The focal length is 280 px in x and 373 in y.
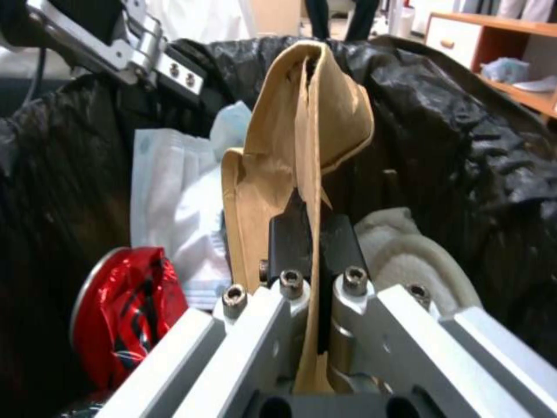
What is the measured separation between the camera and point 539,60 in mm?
1450

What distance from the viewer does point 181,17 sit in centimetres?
50.4

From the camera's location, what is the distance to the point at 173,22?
50.1cm

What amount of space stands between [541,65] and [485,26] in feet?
1.007

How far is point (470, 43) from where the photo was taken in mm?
1624

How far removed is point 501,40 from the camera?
5.209 ft

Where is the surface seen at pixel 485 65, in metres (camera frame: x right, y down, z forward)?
(1.160, -0.595, 1.576)

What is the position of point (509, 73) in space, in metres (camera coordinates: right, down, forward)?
(1.198, -0.520, 1.461)

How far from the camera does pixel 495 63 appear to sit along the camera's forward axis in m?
1.513

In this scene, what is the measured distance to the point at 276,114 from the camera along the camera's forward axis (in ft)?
0.478

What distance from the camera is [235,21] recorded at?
0.592 meters

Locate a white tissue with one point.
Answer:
(400, 255)

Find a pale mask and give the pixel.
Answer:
(168, 197)
